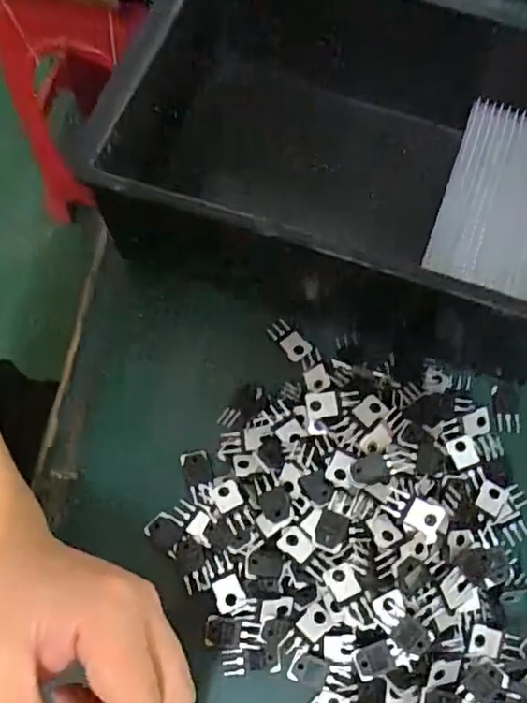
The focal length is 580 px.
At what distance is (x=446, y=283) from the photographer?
0.30m

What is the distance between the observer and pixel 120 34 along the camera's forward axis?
35.57 inches

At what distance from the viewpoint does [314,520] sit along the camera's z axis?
0.29 m

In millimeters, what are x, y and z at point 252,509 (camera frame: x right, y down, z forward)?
(-6, 92, 306)

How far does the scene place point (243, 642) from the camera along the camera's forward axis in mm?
282

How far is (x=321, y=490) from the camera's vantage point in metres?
0.29

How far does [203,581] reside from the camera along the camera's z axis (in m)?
0.30

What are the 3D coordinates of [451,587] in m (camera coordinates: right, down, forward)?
(0.097, 0.125, 0.275)

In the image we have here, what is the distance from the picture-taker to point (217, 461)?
0.33 metres

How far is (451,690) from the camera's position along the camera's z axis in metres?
0.26

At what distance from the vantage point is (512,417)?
34.5 centimetres
